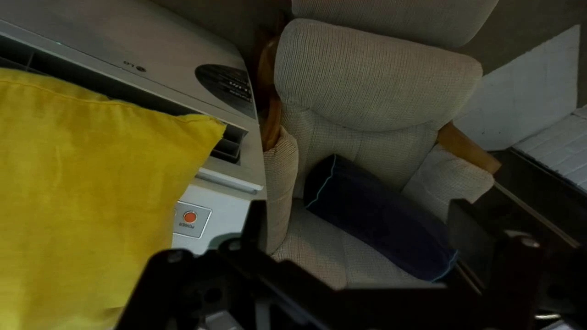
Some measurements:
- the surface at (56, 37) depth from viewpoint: 45.2 cm
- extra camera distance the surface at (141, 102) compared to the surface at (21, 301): 19.8 cm
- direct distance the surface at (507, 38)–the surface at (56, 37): 153.4 cm
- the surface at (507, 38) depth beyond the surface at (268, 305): 127.3 cm
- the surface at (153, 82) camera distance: 49.5 cm
